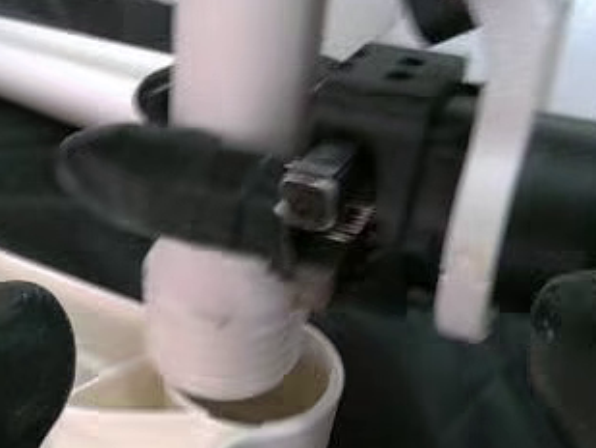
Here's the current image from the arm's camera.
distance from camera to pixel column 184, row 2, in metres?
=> Depth: 0.182 metres.
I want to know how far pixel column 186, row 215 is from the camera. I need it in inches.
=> 7.2 inches.
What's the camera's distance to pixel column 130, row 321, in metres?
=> Close to 0.264 metres.
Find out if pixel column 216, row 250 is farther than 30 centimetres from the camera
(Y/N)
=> N
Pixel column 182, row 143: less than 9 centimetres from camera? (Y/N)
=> N
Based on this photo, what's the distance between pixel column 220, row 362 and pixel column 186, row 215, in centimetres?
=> They're about 5.9 centimetres apart.
